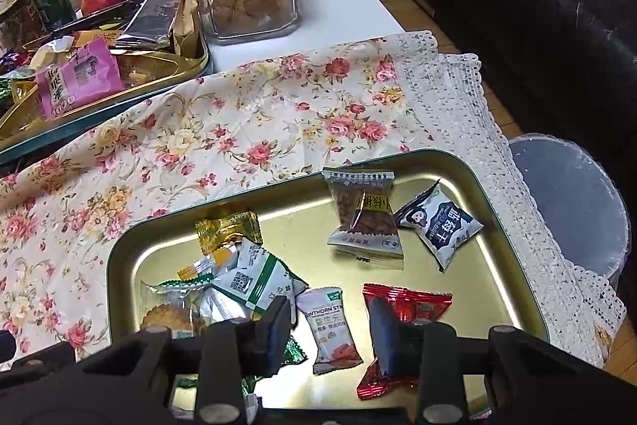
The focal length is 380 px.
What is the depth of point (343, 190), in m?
0.290
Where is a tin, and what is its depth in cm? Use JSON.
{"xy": [518, 286], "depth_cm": 26.4}
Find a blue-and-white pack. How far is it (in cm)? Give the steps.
Pixel: (442, 227)
Opposite edges: (413, 199), (459, 246)
Span in pixels = √((459 - 413)² + (246 - 199)²) = 66 px
Real span ≈ 5.3 cm
Distance from the camera = focal length · real span / span in pixels = 380 · 5.3 / 66 = 30.5 cm
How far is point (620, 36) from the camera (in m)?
0.395
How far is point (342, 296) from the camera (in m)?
0.282
